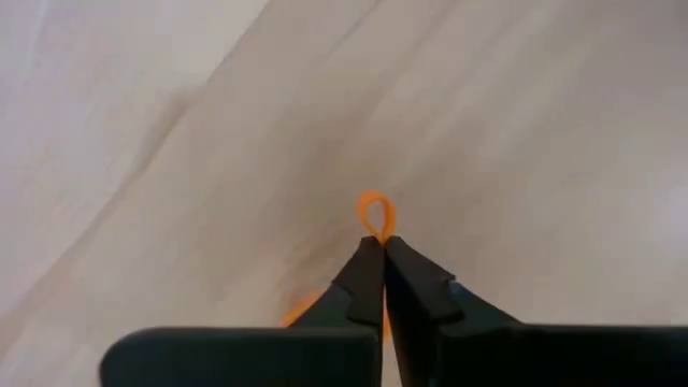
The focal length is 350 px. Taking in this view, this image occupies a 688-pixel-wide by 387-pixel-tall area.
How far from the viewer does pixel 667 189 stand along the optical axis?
0.417 ft

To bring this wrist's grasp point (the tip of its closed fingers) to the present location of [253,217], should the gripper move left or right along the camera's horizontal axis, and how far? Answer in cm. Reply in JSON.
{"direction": "left", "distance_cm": 4.2}

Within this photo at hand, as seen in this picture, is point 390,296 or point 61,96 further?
point 61,96

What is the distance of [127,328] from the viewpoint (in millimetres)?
121

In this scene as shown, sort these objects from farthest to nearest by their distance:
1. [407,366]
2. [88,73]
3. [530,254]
[530,254], [88,73], [407,366]

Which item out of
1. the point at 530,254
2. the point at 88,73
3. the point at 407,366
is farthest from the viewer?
the point at 530,254

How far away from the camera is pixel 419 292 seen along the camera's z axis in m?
0.069

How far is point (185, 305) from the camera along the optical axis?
121mm

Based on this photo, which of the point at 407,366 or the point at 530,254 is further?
the point at 530,254

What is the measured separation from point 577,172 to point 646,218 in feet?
0.112

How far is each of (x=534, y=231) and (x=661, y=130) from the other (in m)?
0.057

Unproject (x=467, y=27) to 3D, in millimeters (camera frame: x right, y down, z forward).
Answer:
(39, -55, 112)

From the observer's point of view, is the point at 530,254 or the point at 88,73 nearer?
the point at 88,73

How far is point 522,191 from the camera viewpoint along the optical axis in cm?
12.3

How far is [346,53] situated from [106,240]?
3.96 inches

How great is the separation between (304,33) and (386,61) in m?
0.027

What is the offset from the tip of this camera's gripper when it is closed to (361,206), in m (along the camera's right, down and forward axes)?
(-0.005, -0.016, 0.009)

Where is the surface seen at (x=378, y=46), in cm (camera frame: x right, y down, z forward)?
(1.0, -4.8, 11.1)

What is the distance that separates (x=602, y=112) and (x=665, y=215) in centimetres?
4.8

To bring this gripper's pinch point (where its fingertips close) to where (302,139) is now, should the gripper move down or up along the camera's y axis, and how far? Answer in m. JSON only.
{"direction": "up", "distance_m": 0.038}

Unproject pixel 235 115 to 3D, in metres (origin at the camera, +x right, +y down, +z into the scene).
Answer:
(-0.036, -0.026, 0.112)

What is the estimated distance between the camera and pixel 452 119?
117mm

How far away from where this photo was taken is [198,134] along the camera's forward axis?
112 millimetres

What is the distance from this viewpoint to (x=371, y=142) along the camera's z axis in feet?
0.382

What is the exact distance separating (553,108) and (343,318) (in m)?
0.106

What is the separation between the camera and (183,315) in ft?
0.400

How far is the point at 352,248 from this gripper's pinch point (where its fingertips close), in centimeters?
1.5
